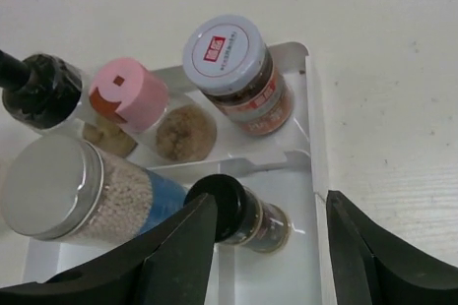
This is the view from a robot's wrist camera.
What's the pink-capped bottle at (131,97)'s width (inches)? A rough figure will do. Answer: 2 inches
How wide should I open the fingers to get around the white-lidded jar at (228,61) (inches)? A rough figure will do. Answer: 2 inches
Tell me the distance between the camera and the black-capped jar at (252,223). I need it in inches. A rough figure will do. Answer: 9 inches
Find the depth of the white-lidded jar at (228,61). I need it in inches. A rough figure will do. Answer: 11 inches
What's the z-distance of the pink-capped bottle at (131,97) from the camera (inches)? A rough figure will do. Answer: 11 inches
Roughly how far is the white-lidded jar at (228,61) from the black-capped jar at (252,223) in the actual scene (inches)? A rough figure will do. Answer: 4 inches
